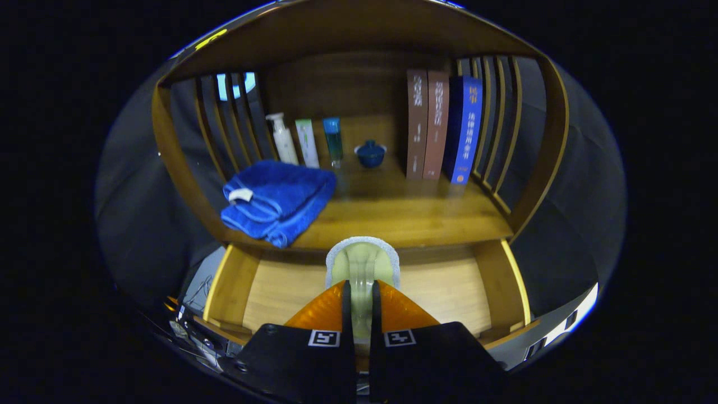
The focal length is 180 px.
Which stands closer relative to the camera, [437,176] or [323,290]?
[323,290]

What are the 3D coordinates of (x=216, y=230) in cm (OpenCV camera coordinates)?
(-27.0, 4.5, 25.8)

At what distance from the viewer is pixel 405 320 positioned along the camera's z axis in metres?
0.075

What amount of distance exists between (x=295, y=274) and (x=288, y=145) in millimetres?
341

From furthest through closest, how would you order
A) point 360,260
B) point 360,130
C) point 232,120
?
1. point 360,130
2. point 232,120
3. point 360,260

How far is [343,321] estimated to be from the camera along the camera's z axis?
2.95 inches

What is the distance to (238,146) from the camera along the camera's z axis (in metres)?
0.320

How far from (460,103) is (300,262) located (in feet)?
1.522

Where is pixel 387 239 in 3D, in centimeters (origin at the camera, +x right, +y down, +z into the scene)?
(3.5, 4.8, 25.5)

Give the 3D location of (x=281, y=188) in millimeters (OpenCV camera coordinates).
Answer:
(-129, -39, 270)

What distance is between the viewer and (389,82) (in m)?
0.343

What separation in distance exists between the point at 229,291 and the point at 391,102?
1.952 ft

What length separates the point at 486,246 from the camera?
285mm

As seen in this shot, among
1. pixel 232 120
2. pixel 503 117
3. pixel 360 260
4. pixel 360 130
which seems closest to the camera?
pixel 360 260

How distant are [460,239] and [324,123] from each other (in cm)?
38.3

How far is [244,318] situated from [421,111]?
1.849ft

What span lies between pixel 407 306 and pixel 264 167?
35.3cm

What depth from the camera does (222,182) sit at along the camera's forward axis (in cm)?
29.4

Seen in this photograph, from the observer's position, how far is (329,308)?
90mm

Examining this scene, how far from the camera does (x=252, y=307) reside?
0.271m

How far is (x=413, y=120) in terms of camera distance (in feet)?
0.907

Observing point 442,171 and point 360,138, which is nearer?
point 442,171

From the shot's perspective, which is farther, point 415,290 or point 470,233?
point 415,290
